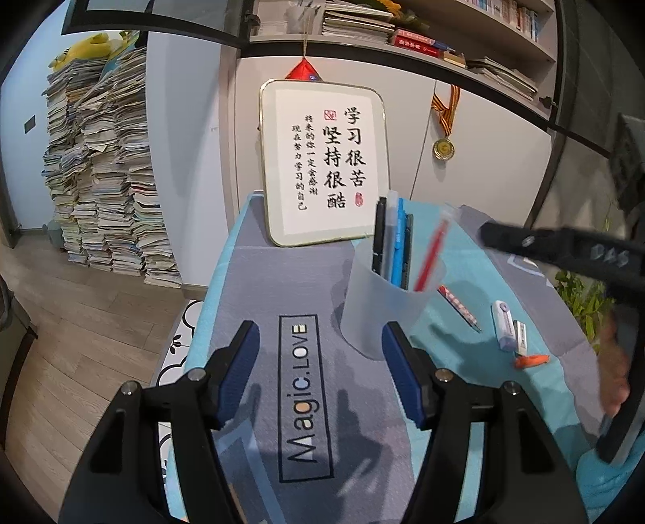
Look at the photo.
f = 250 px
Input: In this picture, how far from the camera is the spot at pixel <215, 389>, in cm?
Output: About 6.7 centimetres.
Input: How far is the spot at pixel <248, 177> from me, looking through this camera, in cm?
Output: About 65.7 centimetres.
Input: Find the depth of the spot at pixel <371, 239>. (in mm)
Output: About 201 millimetres.
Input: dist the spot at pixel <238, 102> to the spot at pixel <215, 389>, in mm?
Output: About 669 millimetres.
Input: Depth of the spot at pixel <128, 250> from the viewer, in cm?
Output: About 84.2 centimetres.
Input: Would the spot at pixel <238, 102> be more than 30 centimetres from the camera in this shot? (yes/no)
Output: Yes.
